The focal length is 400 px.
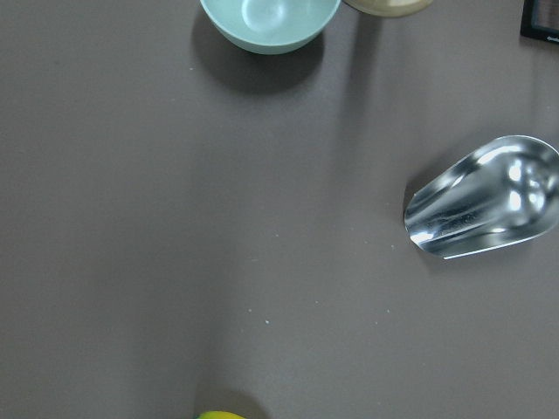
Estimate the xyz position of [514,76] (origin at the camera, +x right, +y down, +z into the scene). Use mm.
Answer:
(241, -137, 417)

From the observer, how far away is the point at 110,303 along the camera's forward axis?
375 mm

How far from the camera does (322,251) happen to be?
15.34 inches

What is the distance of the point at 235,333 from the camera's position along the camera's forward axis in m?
0.38

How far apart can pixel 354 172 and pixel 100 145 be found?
9.73 inches

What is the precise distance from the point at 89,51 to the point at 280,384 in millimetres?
371

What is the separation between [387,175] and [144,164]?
23.7 centimetres

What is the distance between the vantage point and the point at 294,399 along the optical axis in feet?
1.23

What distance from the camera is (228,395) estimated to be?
0.37m

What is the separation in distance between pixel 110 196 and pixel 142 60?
0.14 metres

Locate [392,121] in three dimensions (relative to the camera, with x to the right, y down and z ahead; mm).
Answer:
(112, -87, 406)

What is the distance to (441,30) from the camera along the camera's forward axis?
1.372 ft

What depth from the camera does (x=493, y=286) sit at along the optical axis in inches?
15.52

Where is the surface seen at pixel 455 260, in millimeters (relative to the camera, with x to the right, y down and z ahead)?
(171, 51, 395)

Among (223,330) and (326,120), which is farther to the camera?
(326,120)

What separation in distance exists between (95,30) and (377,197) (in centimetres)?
32.5

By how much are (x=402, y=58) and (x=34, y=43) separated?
36.7 centimetres

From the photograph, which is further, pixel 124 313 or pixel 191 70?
pixel 191 70

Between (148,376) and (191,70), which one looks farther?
(191,70)

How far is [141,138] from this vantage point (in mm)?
392

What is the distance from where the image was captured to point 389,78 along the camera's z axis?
410 millimetres
